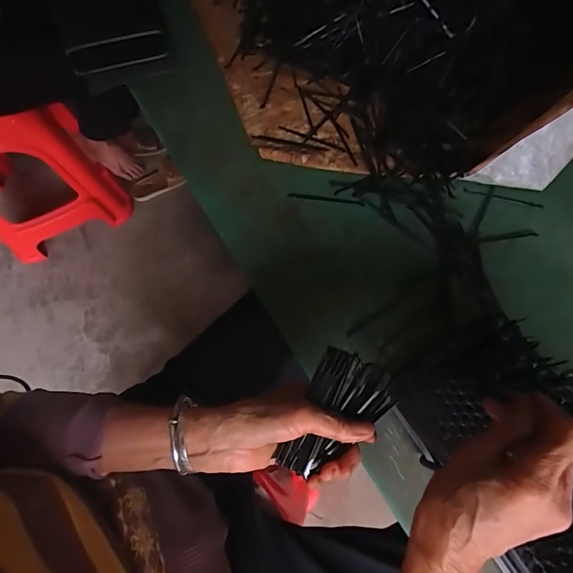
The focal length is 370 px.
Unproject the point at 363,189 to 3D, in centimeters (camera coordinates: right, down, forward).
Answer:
(11.0, -13.9, 53.5)

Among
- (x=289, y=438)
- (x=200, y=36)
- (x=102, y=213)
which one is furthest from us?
(x=102, y=213)

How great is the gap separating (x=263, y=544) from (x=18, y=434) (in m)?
0.326

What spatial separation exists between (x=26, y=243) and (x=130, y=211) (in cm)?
30.7

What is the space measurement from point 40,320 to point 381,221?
1.098 meters

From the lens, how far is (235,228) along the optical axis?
535 millimetres

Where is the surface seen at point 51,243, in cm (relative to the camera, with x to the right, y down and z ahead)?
(-73.3, -13.4, 116.5)

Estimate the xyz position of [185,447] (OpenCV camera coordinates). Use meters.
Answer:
(-0.082, 0.130, 0.302)

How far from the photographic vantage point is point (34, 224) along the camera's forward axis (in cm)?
104.7

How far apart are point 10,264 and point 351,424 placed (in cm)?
127.7

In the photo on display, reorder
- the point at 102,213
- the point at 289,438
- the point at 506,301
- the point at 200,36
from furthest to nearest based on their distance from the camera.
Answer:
1. the point at 102,213
2. the point at 200,36
3. the point at 506,301
4. the point at 289,438

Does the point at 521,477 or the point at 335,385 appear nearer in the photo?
the point at 521,477

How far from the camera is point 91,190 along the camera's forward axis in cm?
109.7

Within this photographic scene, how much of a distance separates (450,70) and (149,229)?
969 millimetres

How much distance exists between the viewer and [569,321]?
47.4 cm

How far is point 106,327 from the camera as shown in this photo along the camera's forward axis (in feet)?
3.655

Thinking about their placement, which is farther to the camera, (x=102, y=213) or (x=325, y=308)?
(x=102, y=213)

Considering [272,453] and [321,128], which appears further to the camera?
[321,128]

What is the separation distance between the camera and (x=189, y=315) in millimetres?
1086

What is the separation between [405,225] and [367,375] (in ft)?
0.869

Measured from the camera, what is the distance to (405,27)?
0.535m

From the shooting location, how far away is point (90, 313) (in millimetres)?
1124

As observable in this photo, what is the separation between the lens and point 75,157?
102.9 cm
